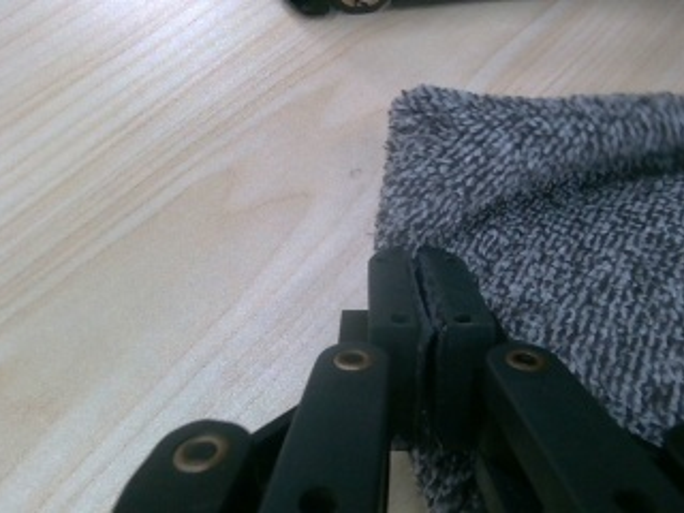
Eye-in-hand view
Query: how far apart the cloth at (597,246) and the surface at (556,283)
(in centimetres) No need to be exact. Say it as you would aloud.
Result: One centimetre
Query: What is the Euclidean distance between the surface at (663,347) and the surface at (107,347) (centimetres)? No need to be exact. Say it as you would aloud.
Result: Twelve centimetres
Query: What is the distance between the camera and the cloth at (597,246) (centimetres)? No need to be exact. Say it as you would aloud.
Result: Nine centimetres
